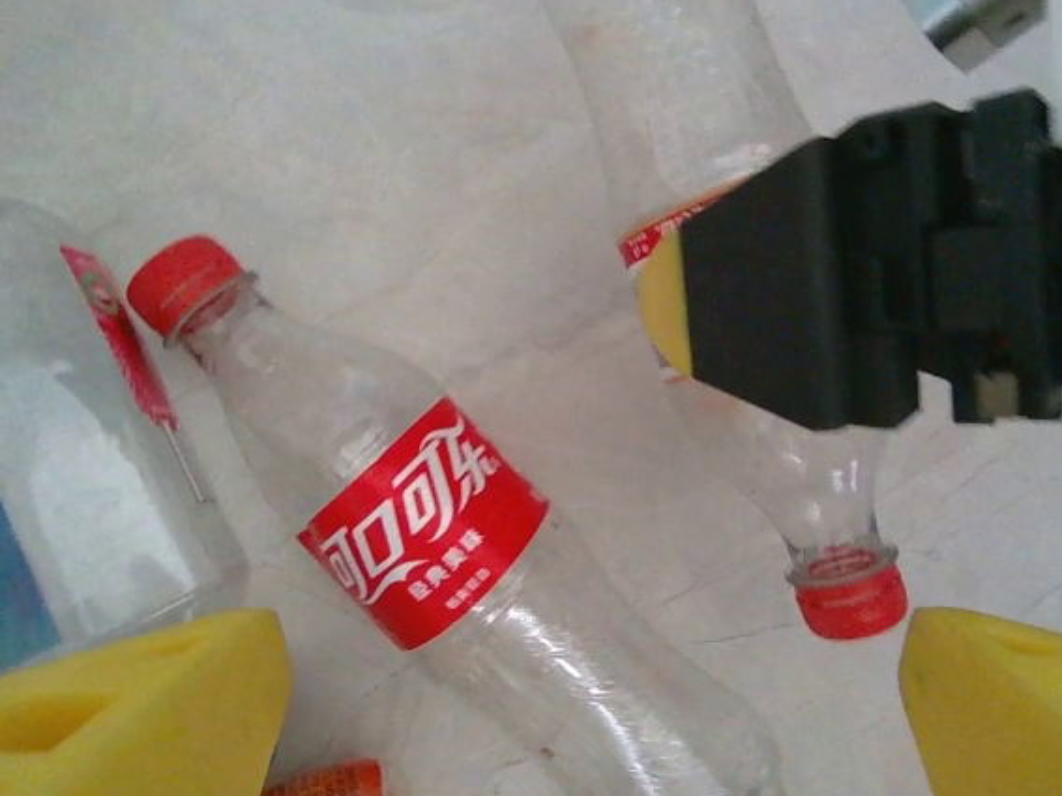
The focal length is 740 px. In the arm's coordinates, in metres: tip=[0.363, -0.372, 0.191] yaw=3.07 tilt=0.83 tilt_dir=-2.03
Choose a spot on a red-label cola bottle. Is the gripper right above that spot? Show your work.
Red-label cola bottle: at (469, 568)
Where the gripper would land: (430, 622)
Offset right in the picture ≈ 0.008 m
Offset up in the picture ≈ 0.014 m
Picture right, in the arm's axes = (cos(yaw), sin(yaw)) = (cos(3.07), sin(3.07)) = (-0.997, 0.072)
Picture up, in the arm's axes = (-sin(yaw), cos(yaw)) = (-0.072, -0.997)
Move = offset right * picture right + offset up * picture up = 0.008 * (-0.997, 0.072) + 0.014 * (-0.072, -0.997) = (-0.009, -0.013) m
Goal = tip + move = (0.363, -0.372) + (-0.009, -0.013) = (0.354, -0.385) m
Length of the move = sqrt((-0.009)^2 + (-0.013)^2) = 0.016 m
Lined up (within 0.02 m)? 0.016 < 0.02, so yes
